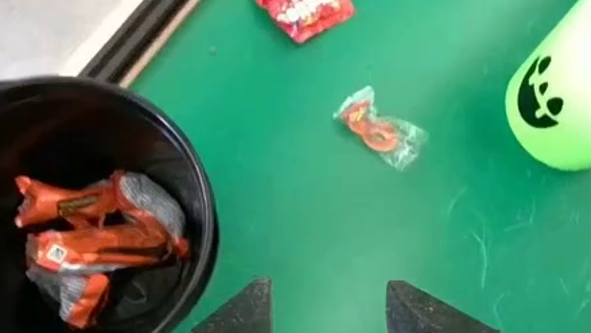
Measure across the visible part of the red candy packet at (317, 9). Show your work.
Real span: about 8.0 cm
Edge pixels: (264, 9), (353, 9)
Span in the image = 353 - 264 = 89 px
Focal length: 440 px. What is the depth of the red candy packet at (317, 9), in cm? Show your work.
Depth = focal length * real span / span in the image = 440 * 8.0 / 89 = 39.6 cm
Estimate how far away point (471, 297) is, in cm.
34.8
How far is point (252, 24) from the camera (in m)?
0.369
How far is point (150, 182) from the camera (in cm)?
29.8
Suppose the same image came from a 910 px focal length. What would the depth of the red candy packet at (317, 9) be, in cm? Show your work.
Depth = focal length * real span / span in the image = 910 * 8.0 / 89 = 81.8 cm
